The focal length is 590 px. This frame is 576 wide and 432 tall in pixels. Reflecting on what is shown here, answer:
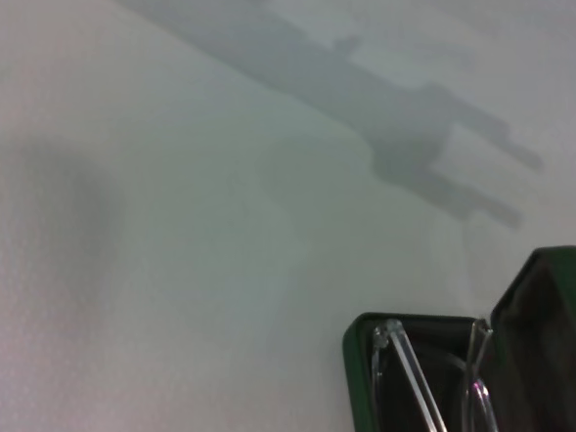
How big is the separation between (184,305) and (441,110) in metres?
0.21

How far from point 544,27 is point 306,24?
0.698ft

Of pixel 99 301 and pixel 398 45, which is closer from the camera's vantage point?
pixel 99 301

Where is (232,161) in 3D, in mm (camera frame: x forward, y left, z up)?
(296, 28, 27)

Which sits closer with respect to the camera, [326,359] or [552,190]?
[326,359]

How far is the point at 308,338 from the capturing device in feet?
0.83

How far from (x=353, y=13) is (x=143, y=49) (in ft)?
0.50

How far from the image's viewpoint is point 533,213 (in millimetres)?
344

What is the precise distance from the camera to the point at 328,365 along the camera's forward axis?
0.25 metres

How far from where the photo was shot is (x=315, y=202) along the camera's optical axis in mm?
297

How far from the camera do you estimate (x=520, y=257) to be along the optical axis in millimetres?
321

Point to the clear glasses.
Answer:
(418, 381)

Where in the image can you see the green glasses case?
(357, 347)

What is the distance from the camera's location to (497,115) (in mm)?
385

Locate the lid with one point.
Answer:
(552, 300)

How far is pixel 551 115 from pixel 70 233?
32.1 cm

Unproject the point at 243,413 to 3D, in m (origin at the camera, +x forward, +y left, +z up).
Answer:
(0.229, 0.017, -0.076)

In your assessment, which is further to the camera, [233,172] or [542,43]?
[542,43]

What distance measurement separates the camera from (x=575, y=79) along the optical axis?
441 mm

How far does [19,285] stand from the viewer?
229 millimetres
